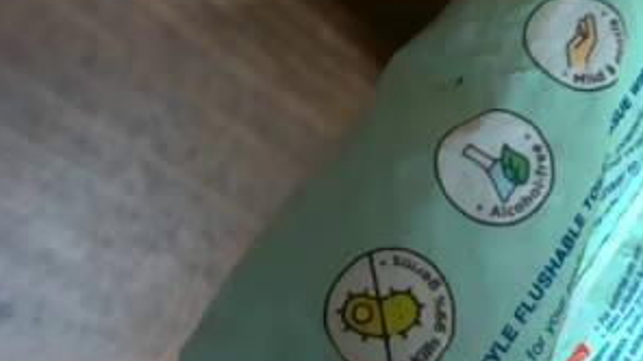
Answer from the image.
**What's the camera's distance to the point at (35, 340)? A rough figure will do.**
Depth: 15 cm.

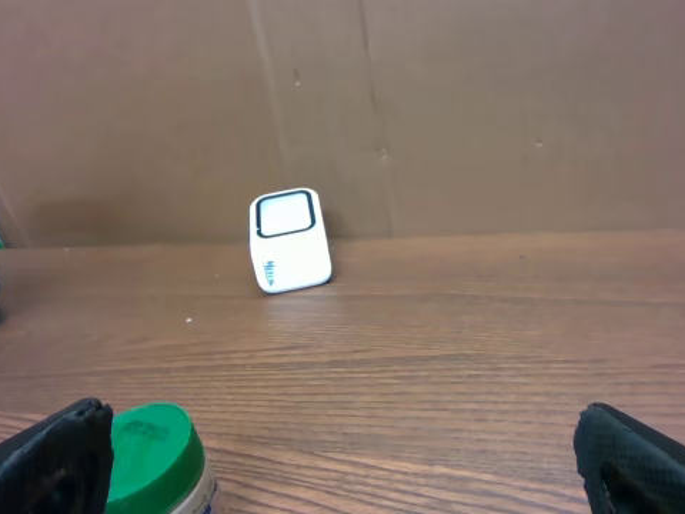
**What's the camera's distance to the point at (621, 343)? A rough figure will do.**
Depth: 37 cm.

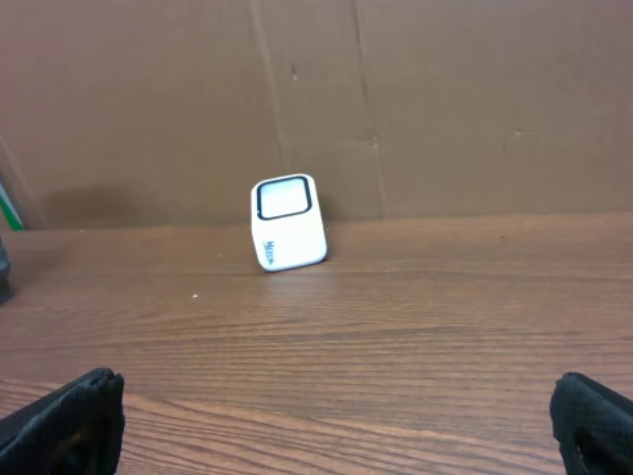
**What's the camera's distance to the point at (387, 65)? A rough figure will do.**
Depth: 55 cm.

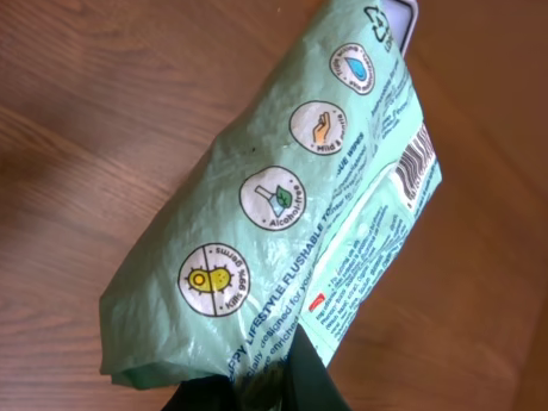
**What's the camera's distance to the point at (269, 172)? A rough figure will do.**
Depth: 8 cm.

